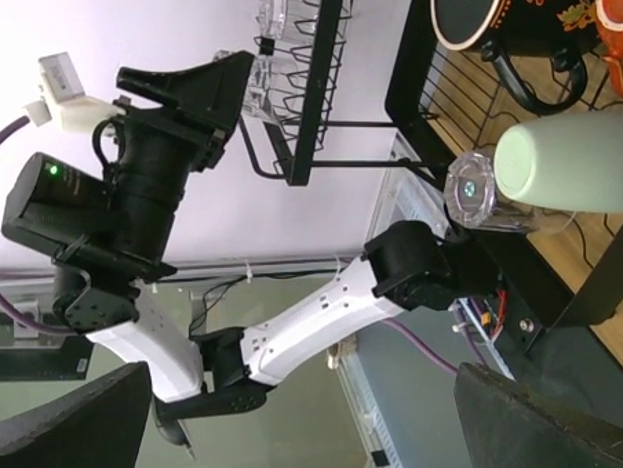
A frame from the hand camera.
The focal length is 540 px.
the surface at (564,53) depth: 44.4cm
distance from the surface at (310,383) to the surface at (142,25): 75.0cm
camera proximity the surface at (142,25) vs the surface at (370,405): The surface at (142,25)
